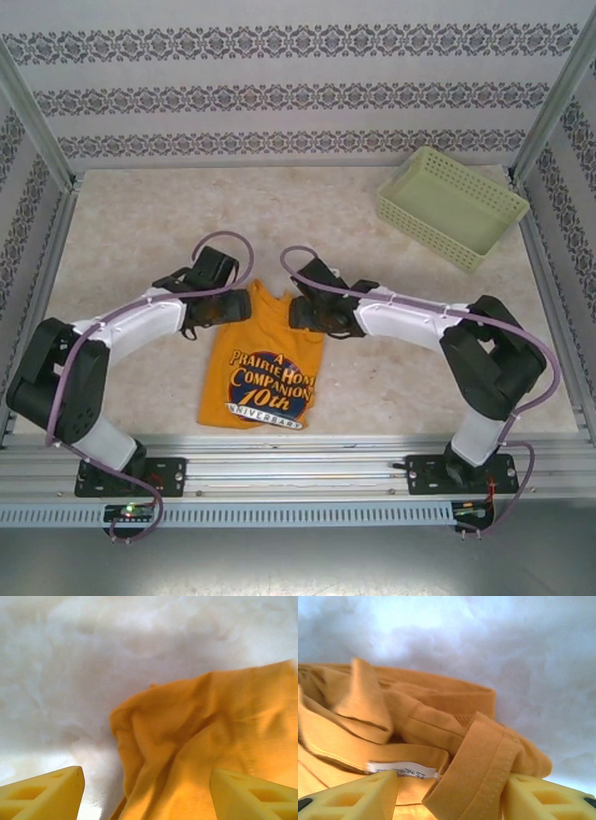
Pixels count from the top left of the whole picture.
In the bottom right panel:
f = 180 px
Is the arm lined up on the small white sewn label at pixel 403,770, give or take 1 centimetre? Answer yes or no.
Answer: No
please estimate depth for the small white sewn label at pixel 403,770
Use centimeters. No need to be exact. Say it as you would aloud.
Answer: Ten centimetres
